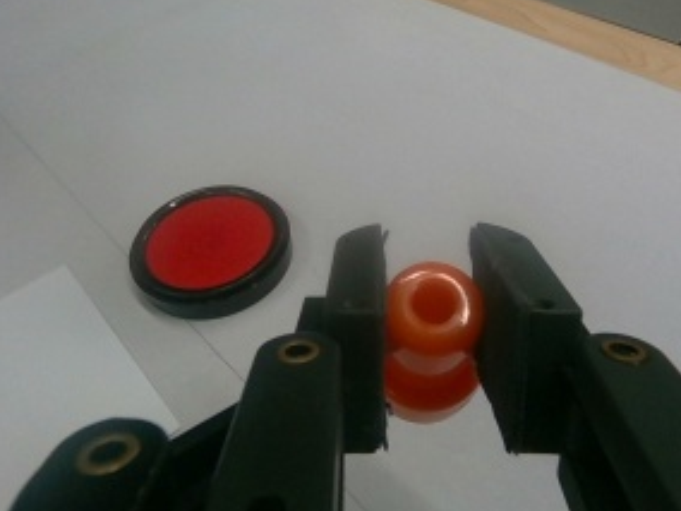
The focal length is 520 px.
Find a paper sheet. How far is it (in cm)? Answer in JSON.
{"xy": [29, 373], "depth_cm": 19.8}
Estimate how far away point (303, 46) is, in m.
0.367
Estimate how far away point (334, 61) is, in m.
0.352
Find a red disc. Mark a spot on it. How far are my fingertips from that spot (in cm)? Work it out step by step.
Where the fingertips would meet: at (423, 279), depth: about 11.2 cm
Red disc: at (209, 245), depth: about 22.3 cm
Ahead = object depth - fingertip depth = 22.3 - 11.2 = 11.1 cm
Right of the fingertips: about -8.3 cm
Down from the fingertips: about -0.6 cm
Straight-line distance = sqrt(ahead^2 + right^2 + down^2) = sqrt(11.1^2 + (-8.3)^2 + (-0.6)^2) = 13.9 cm
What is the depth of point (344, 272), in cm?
8.7
